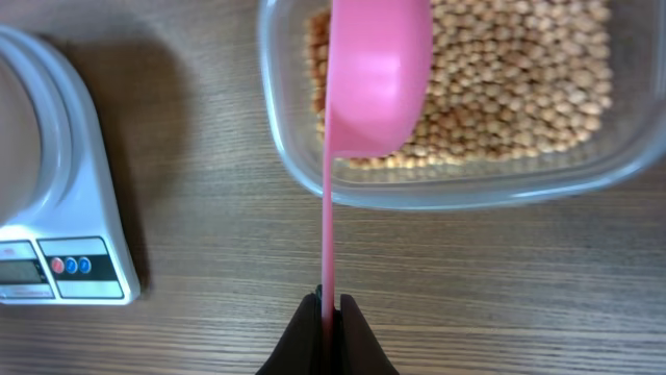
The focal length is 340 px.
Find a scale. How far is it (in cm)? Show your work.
Pixel: (66, 259)
Endpoints: (70, 65), (70, 304)
Span in pixels = 304 - 65 = 239 px
Actual span ≈ 19.4 cm
Distance = focal length * actual span / span in pixels = 340 * 19.4 / 239 = 27.6 cm
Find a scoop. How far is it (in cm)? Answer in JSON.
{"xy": [380, 48], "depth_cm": 10.9}
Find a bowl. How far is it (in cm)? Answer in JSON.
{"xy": [484, 183], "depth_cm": 14.1}
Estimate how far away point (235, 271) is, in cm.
25.6
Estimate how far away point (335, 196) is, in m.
0.153
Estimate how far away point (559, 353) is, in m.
0.213
